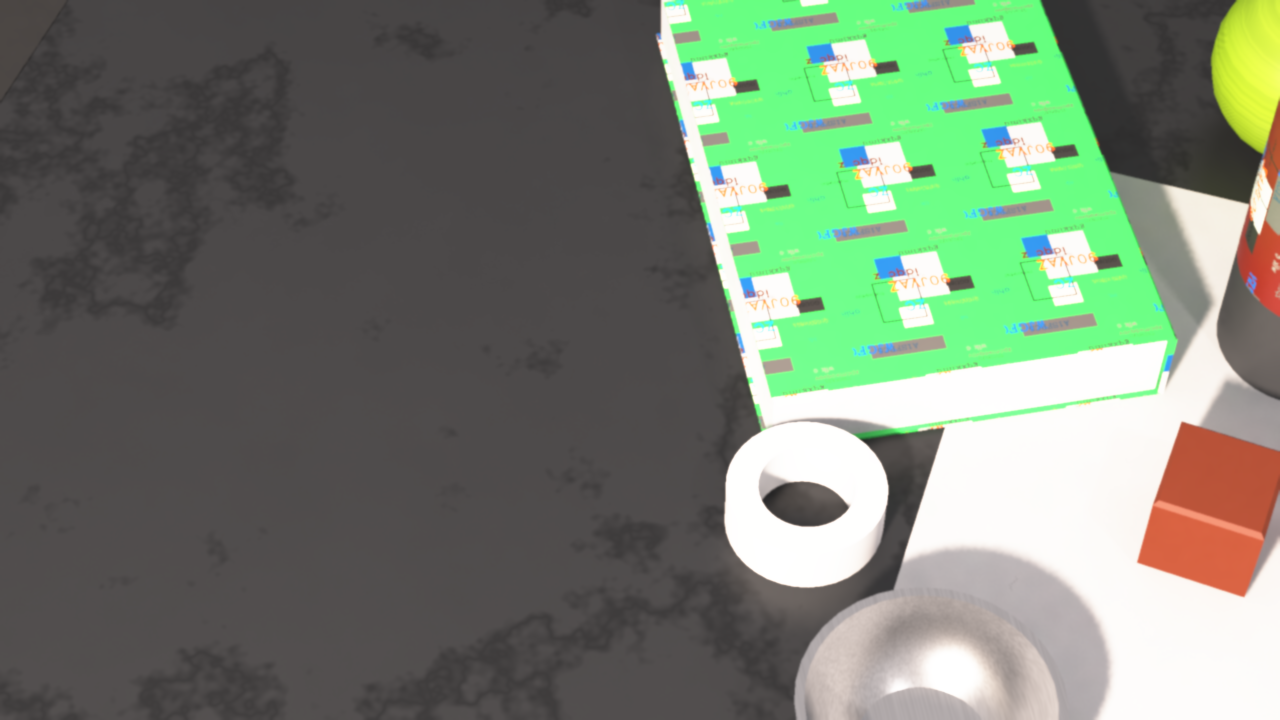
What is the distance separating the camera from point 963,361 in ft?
2.748

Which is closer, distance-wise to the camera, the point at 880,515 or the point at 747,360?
the point at 880,515

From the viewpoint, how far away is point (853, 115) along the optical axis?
90.7 centimetres

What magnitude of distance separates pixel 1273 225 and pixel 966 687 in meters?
0.180

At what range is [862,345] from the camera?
842mm

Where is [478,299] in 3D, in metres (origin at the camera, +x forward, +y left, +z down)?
(0.895, 0.057, -0.021)

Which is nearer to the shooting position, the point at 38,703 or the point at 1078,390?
the point at 38,703

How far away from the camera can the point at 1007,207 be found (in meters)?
0.879

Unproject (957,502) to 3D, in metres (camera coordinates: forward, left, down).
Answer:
(0.840, -0.105, 0.047)

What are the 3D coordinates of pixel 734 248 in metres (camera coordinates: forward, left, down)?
(0.868, -0.032, -0.038)

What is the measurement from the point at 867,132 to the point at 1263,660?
23.4 centimetres

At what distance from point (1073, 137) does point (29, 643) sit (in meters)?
0.399

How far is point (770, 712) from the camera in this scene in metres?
0.792

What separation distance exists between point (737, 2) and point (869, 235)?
122 millimetres

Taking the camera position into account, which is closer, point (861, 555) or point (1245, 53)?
point (861, 555)

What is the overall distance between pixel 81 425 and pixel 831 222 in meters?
0.266

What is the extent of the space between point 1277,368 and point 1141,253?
6.0 centimetres

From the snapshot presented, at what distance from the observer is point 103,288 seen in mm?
899

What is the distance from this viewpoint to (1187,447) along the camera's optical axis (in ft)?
2.656

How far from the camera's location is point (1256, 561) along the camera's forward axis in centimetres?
79.8

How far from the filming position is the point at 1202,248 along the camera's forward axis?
2.980ft
